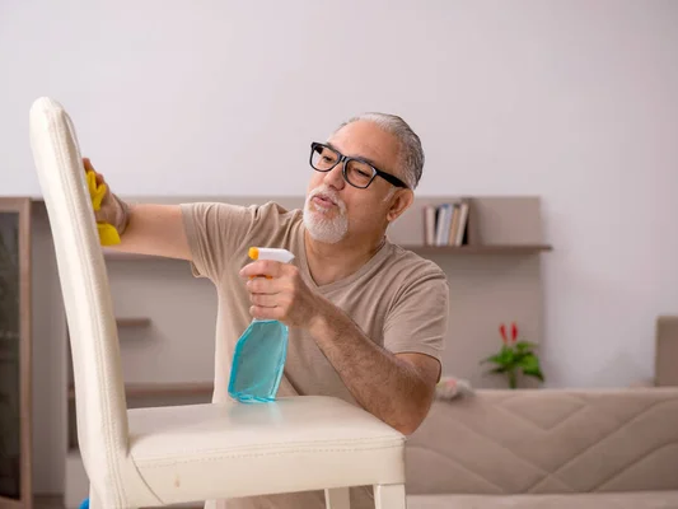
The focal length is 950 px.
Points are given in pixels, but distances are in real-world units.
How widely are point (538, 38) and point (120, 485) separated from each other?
454 centimetres

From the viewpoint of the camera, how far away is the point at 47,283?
4.95m

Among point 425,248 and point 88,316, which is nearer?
point 88,316

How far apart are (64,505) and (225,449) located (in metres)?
3.96

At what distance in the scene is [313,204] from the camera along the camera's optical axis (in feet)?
6.09

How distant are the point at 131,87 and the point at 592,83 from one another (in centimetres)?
250

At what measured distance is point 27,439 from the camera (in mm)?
4470

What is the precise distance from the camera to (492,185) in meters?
5.15

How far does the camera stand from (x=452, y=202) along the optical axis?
5.08 metres

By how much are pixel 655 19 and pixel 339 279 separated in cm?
404

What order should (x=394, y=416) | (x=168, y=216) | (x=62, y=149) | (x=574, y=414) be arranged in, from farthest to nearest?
(x=574, y=414), (x=168, y=216), (x=394, y=416), (x=62, y=149)

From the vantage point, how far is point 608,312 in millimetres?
5237

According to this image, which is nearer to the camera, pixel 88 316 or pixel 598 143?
pixel 88 316

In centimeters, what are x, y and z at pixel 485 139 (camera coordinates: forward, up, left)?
(516, 62, -79)

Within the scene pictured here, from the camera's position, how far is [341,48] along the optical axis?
511cm

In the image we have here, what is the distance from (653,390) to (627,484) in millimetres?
357

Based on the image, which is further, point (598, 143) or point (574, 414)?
point (598, 143)

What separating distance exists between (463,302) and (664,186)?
1.32m

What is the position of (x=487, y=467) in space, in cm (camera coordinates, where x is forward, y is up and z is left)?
(338, -76, -53)

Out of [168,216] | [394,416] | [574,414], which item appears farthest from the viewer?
[574,414]

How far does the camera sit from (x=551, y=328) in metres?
5.21

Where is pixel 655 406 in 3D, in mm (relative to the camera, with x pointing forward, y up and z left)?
(3478, -556, -1158)

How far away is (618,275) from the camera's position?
206 inches
